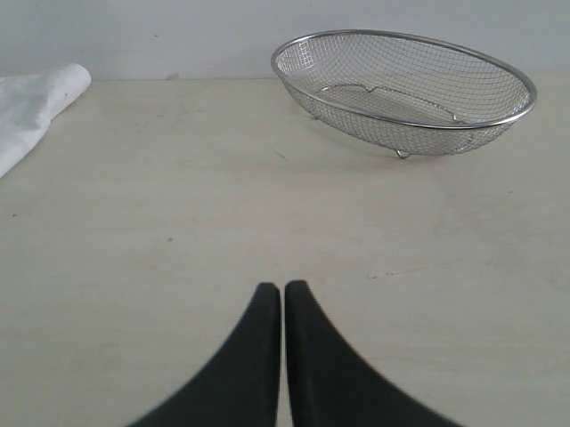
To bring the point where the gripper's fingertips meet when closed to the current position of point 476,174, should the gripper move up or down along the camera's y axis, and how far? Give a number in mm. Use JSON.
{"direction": "up", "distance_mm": 52}

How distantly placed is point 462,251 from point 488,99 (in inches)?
9.55

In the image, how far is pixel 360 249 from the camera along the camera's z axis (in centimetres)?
37.3

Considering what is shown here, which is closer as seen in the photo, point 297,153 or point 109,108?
point 297,153

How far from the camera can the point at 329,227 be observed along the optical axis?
1.302ft

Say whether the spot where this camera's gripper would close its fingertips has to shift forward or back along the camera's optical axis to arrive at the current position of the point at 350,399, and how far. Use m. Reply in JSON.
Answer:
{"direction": "back", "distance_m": 0.055}

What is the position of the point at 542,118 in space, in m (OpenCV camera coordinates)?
(0.324, -0.095, 0.554)

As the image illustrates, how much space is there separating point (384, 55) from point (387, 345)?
467mm

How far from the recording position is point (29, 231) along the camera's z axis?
404 mm

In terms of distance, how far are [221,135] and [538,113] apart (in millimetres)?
404

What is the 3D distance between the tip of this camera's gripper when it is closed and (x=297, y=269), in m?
0.237

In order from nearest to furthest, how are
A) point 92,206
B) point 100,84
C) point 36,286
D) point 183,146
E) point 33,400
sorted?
point 33,400 < point 36,286 < point 92,206 < point 183,146 < point 100,84

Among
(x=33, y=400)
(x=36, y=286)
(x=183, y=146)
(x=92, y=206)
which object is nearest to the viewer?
(x=33, y=400)

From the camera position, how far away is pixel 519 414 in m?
0.259

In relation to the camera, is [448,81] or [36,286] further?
[448,81]

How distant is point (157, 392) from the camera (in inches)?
10.86

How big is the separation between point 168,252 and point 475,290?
248 mm

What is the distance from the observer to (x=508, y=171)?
0.461 meters

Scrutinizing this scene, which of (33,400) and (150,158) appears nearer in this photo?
(33,400)

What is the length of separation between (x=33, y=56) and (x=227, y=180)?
423 millimetres

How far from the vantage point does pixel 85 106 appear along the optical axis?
619 millimetres

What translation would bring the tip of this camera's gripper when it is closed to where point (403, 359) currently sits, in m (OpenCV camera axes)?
(0.079, 0.077, 0.169)

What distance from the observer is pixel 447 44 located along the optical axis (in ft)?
1.898

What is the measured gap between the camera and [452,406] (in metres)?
0.264

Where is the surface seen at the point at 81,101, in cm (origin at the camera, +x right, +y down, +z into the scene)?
(-28.8, -13.2, 63.0)

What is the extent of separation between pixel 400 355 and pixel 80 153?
41.5 cm

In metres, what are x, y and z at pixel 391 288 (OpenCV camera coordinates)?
(0.082, 0.072, 0.337)
